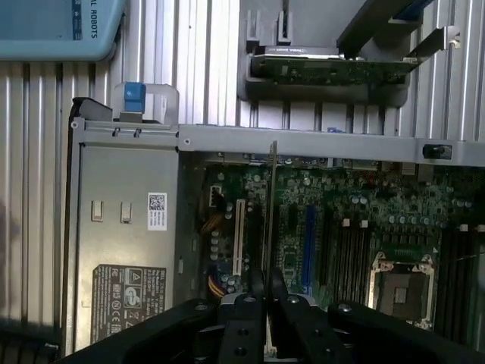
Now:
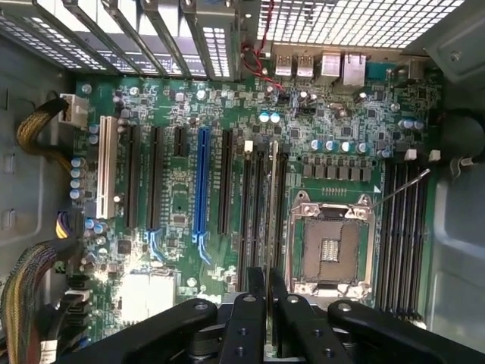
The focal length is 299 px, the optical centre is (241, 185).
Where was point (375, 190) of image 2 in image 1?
[434, 251]
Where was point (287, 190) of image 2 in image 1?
[370, 251]
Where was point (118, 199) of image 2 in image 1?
[248, 260]
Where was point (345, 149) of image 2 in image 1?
[414, 222]
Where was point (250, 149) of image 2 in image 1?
[348, 225]
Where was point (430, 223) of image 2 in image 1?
[475, 276]
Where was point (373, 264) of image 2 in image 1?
[432, 306]
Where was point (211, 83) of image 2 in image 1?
[313, 172]
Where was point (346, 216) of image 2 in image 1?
[413, 270]
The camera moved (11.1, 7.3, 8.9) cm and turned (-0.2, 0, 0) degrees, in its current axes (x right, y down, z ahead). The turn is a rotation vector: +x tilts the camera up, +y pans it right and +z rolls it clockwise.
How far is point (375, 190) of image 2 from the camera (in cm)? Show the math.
Match in image 1: (434, 251)
Lens distortion: small
With the camera's turn undone = (434, 251) rotated by (0.2, 0, 0) degrees = (434, 250)
Shift in y = 250 - 190 = 60 px
Pixels from centre = 250 - 185 = 65 px
Depth = (focal length * move down - pixels from centre * move ahead) / shift = (299 * 7.3 - 65 * 8.9) / 60 = (2182.7 - 578.5) / 60 = 1604.2 / 60 = 26.7 cm
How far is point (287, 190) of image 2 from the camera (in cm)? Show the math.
Match in image 1: (370, 251)
Lens distortion: small
With the camera's turn undone = (370, 251) rotated by (0.2, 0, 0) degrees = (370, 250)
Shift in x = 370 - 287 = 83 px
Pixels from centre = 370 - 241 = 129 px
Depth = (focal length * move right - pixels from centre * move ahead) / shift = (299 * 11.1 - 129 * 8.9) / 83 = (3318.9 - 1148.1) / 83 = 2170.8 / 83 = 26.2 cm
